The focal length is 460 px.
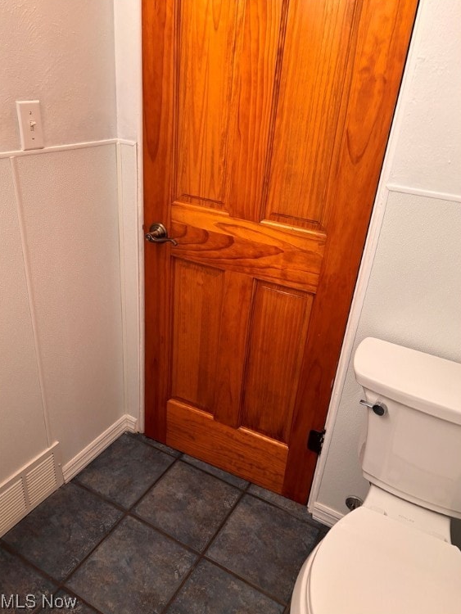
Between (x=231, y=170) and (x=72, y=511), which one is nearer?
(x=231, y=170)

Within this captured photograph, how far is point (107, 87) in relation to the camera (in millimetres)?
1367

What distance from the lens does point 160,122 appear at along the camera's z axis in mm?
1365

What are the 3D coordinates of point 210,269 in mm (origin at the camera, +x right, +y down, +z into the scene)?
(-64, -122, 1493)

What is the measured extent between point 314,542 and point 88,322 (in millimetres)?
1068

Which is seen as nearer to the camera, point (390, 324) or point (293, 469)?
point (390, 324)

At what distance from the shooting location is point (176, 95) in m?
1.32

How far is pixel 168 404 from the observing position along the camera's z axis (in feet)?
5.89

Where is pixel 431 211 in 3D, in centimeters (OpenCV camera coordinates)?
(49, -23, 110)

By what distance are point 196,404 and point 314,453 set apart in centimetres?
47

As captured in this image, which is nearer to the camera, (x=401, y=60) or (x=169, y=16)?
(x=401, y=60)

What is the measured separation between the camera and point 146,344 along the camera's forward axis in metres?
1.73

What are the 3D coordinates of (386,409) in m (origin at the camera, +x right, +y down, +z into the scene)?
(0.40, 0.26, 1.17)

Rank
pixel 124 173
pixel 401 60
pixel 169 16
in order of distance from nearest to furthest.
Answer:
1. pixel 401 60
2. pixel 169 16
3. pixel 124 173

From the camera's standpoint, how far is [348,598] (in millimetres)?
942

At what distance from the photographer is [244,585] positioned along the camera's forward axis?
1388mm

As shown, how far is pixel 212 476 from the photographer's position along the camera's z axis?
5.76ft

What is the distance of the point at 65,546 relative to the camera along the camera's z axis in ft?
4.78

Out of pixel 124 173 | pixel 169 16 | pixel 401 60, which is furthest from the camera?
pixel 124 173

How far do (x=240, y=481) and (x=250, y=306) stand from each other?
2.37 ft

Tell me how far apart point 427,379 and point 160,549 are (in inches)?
39.1

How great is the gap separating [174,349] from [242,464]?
51cm

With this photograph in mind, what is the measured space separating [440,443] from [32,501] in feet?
4.26
